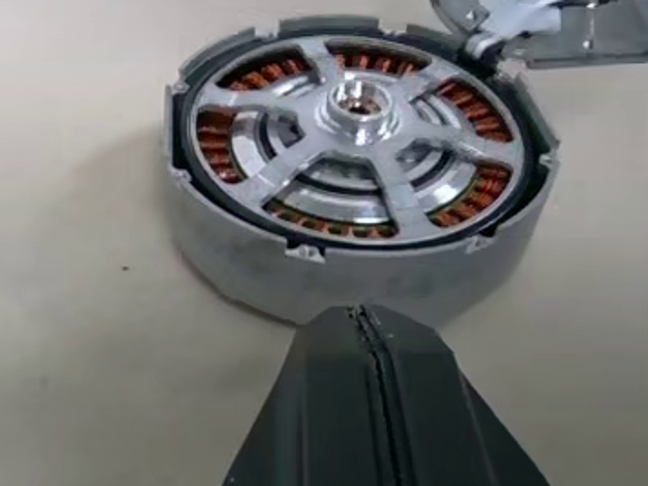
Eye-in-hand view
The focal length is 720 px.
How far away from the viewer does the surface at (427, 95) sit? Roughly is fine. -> 17 cm.
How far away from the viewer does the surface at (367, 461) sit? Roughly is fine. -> 6 cm.
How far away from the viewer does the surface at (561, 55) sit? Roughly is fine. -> 17 cm.
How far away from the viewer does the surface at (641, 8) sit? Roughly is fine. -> 16 cm.
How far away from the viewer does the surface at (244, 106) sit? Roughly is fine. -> 16 cm.
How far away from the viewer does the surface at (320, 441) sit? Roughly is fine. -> 6 cm.
